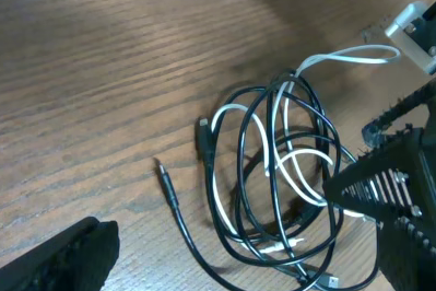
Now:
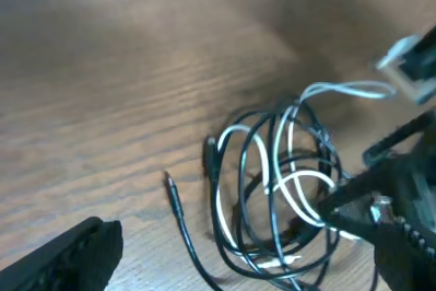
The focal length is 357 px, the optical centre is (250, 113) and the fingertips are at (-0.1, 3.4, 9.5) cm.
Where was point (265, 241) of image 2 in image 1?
[266, 225]
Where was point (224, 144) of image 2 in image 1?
[218, 126]
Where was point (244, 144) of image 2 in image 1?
[242, 124]
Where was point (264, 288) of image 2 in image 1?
[267, 273]
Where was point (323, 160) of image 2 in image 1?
[321, 136]
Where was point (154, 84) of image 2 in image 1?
[136, 63]
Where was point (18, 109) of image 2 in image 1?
out of view
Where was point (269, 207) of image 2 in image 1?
[271, 190]
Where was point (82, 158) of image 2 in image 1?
[60, 148]
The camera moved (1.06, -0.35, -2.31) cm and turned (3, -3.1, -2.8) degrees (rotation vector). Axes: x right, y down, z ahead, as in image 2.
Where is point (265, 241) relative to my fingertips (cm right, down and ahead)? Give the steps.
Match in image 1: (266, 225)
Lens distortion: small
Without the rotation = (266, 225) rotated by (-3, 3.1, 2.8) degrees = (280, 247)
Shift in x = 280 − 265 = 15 px
Pixels from centre = 280 − 250 = 30 px
Depth = (focal length × move right − pixels from centre × move ahead) / shift = (357 × 1.06 − 30 × (-2.31)) / 15 = (378.42 − (-69.3)) / 15 = 447.72 / 15 = 29.8 cm
Right of the camera = (x − centre x) × depth / focal length = (265 − 250) × 29.8 / 357 = 1.3 cm
Down from the camera = (y − centre y) × depth / focal length = (241 − 113) × 29.8 / 357 = 10.7 cm
From the fingertips = (right, down, depth) − fingertips = (1.3, 10.7, 29.8) − (-0.1, 3.4, 9.5) = (1.4, 7.3, 20.3) cm
Between the fingers? no
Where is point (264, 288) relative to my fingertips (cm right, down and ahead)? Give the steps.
Match in image 1: (267, 273)
Lens distortion: small
Without the rotation = (267, 273) rotated by (-3, 3.1, 2.8) degrees = (279, 298)
Shift in x = 279 − 264 = 15 px
Pixels from centre = 279 − 250 = 29 px
Depth = (focal length × move right − pixels from centre × move ahead) / shift = (357 × 1.06 − 29 × (-2.31)) / 15 = (378.42 − (-66.99)) / 15 = 445.41 / 15 = 29.7 cm
Right of the camera = (x − centre x) × depth / focal length = (264 − 250) × 29.7 / 357 = 1.2 cm
Down from the camera = (y − centre y) × depth / focal length = (288 − 113) × 29.7 / 357 = 14.6 cm
From the fingertips = (right, down, depth) − fingertips = (1.2, 14.6, 29.7) − (-0.1, 3.4, 9.5) = (1.3, 11.2, 20.2) cm
Between the fingers? no
